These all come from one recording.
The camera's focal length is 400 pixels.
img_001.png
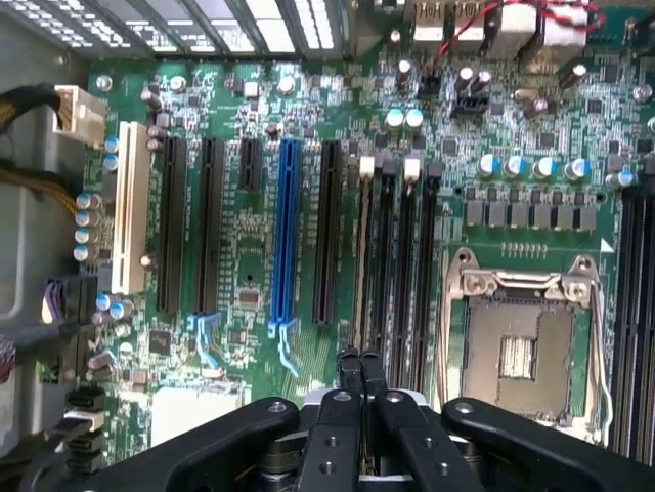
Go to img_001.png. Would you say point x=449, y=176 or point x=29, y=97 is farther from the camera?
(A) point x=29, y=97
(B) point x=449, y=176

(B)

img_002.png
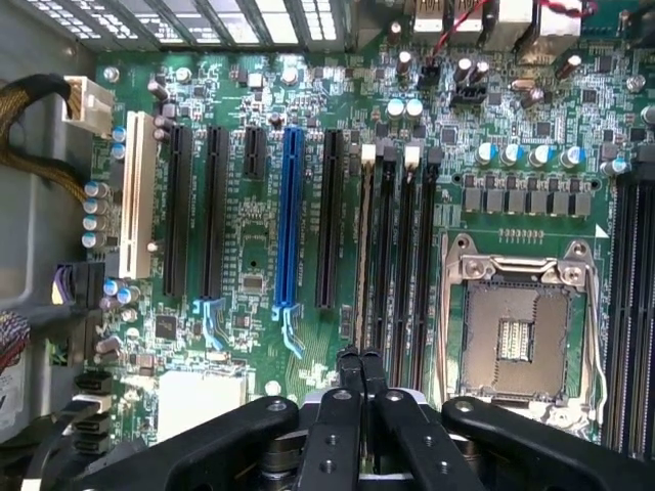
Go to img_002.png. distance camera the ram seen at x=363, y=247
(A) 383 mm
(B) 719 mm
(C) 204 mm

(C)

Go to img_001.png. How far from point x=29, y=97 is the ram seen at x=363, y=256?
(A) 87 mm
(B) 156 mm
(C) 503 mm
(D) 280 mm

(B)

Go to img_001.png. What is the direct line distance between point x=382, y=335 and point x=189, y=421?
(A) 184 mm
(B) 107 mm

(B)

